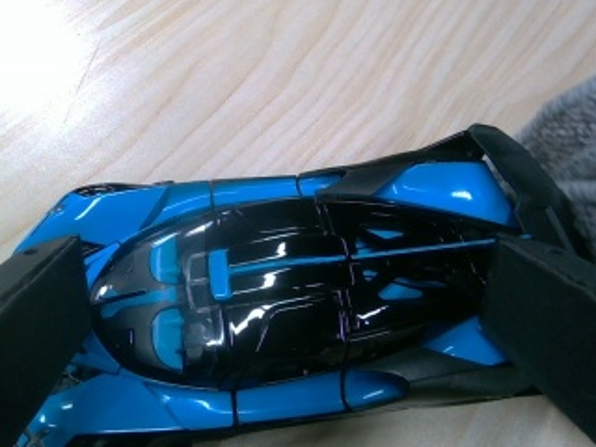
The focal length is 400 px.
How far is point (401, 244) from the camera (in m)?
0.095
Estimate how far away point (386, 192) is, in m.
0.107
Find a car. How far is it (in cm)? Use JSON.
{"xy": [285, 287], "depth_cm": 8.7}
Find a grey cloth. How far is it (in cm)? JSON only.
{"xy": [580, 136], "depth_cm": 11.4}
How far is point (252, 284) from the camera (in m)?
0.087
